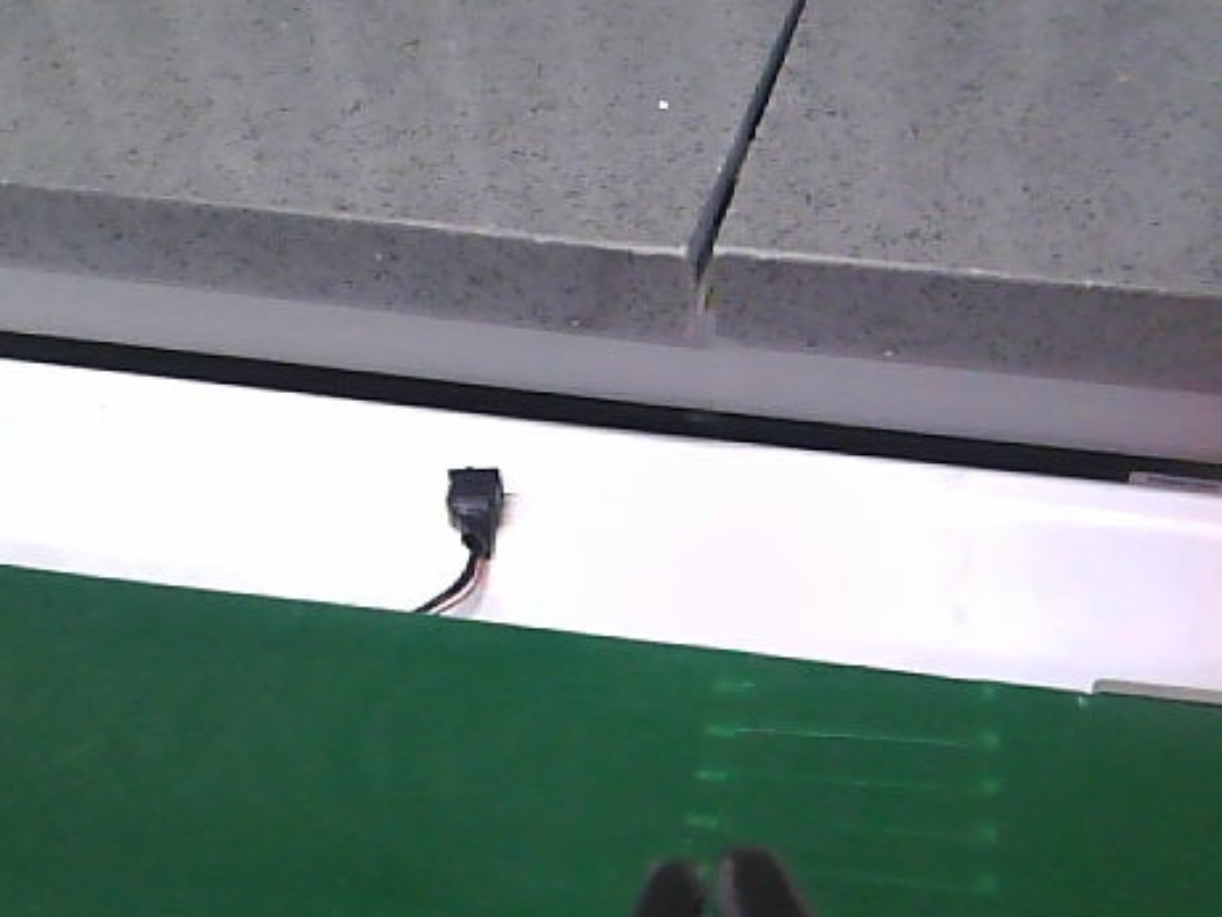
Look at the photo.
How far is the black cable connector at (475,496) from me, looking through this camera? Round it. about 20 inches
